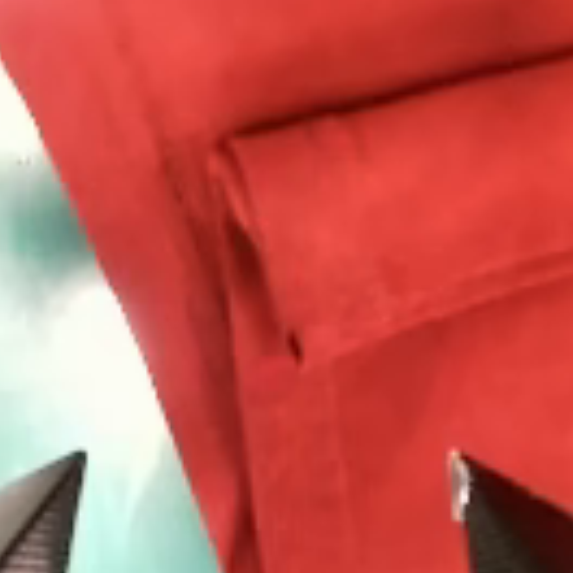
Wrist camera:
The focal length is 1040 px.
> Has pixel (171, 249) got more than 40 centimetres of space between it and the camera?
no
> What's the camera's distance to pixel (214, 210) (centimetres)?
20.3 centimetres
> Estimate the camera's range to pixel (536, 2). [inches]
7.7 inches
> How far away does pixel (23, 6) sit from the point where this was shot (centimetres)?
18.9 centimetres
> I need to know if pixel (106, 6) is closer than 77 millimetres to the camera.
no
